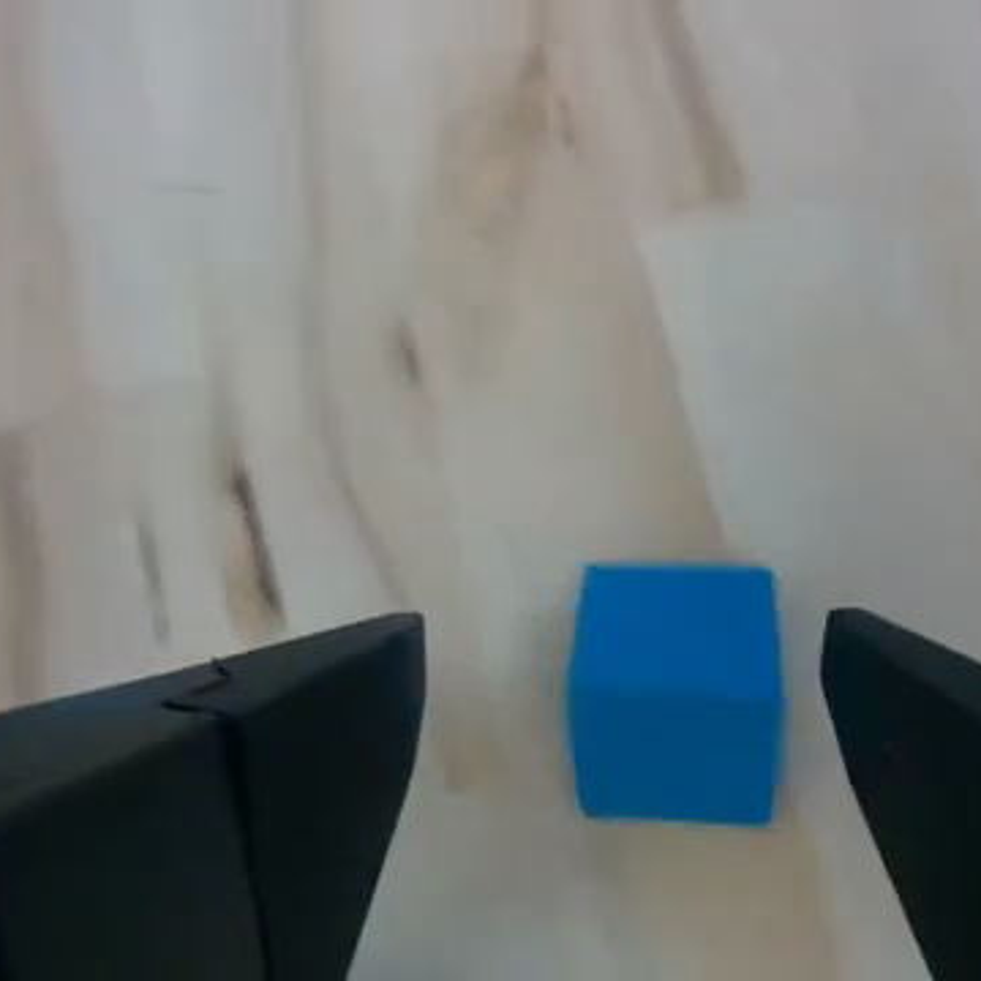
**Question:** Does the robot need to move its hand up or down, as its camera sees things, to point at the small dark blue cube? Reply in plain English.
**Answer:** The gripper should go down.

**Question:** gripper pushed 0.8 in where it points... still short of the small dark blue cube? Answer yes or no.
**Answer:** no

